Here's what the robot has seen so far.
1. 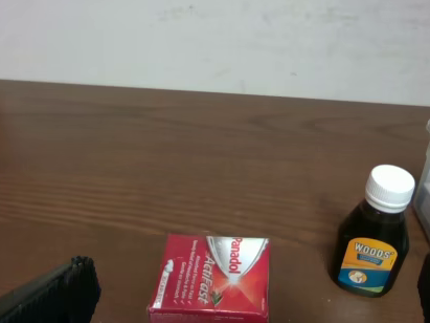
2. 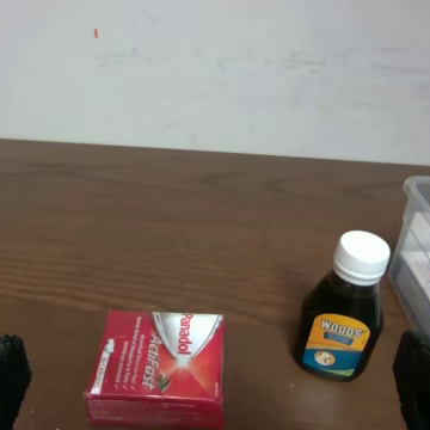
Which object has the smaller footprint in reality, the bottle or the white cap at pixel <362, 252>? white cap
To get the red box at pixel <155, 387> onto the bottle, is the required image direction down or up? up
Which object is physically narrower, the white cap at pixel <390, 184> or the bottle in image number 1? white cap
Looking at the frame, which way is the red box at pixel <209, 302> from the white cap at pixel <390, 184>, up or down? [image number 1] down
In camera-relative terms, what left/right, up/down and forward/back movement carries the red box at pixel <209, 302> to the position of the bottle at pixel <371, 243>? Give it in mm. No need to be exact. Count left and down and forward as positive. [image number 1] [-117, -38, +10]
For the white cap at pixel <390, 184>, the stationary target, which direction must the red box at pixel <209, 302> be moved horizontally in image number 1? right
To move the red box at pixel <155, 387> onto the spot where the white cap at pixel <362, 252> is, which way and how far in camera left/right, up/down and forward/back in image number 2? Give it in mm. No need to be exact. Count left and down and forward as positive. [-123, -84, -9]
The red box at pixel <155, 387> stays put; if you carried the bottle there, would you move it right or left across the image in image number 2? left
